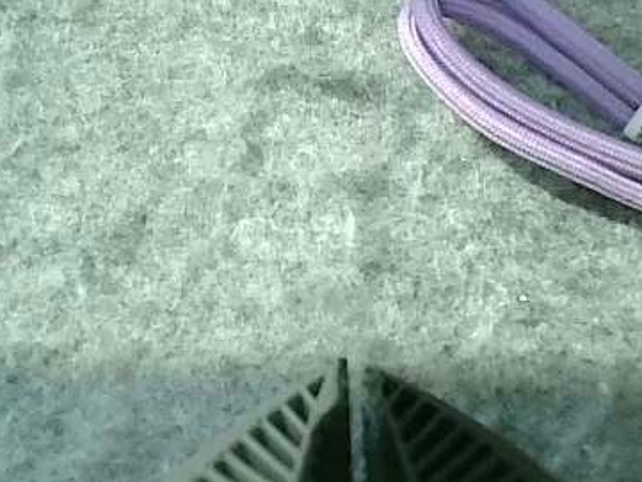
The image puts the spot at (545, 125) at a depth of 14.9 centimetres.
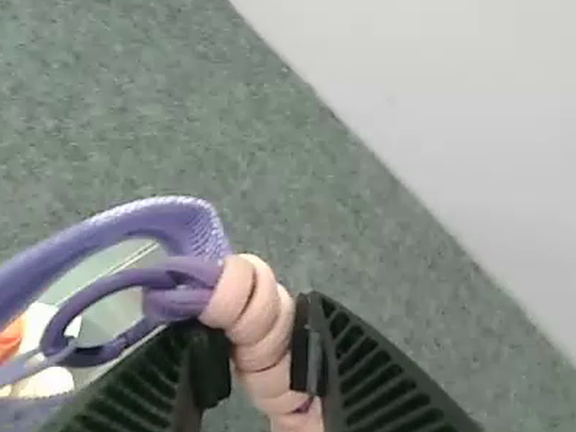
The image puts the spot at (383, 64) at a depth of 40.9 centimetres.
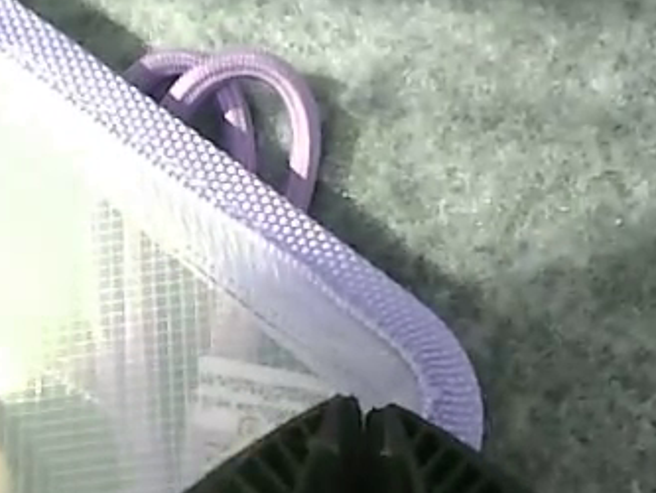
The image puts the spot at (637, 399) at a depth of 13.2 centimetres.
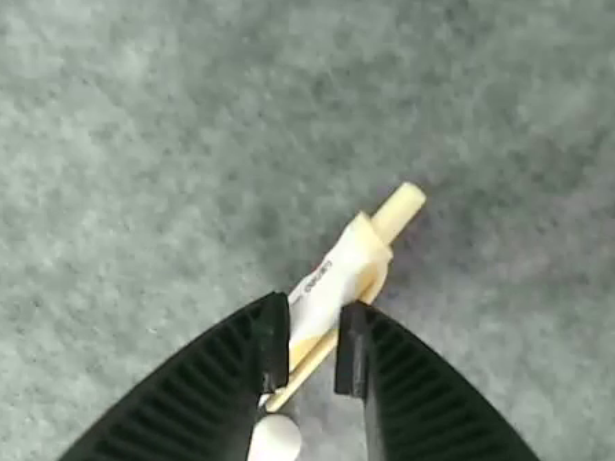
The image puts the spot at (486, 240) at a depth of 11.4 centimetres.
